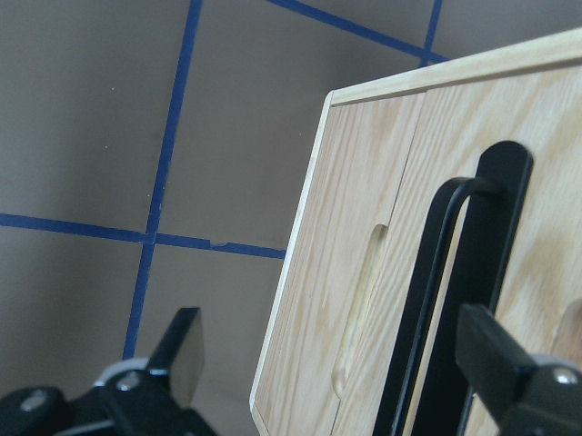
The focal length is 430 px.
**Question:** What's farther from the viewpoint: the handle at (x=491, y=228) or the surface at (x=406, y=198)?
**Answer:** Comparing how far the handle at (x=491, y=228) and the surface at (x=406, y=198) are from the camera, the farther is the surface at (x=406, y=198).

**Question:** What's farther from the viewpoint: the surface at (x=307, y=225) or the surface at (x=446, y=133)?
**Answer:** Comparing how far the surface at (x=307, y=225) and the surface at (x=446, y=133) are from the camera, the farther is the surface at (x=307, y=225).

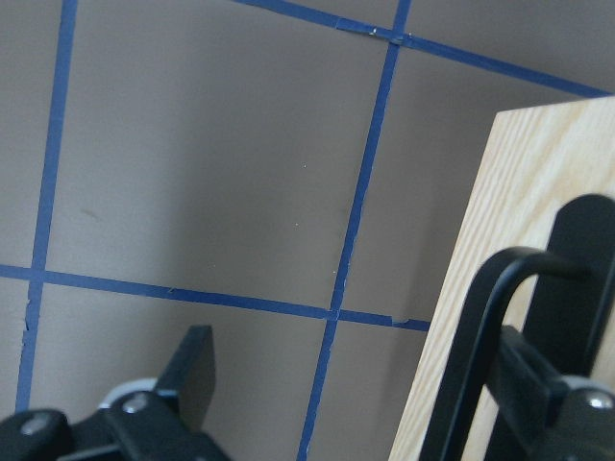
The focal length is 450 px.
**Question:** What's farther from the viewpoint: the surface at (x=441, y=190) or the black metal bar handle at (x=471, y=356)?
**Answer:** Comparing how far the surface at (x=441, y=190) and the black metal bar handle at (x=471, y=356) are from the camera, the farther is the surface at (x=441, y=190).

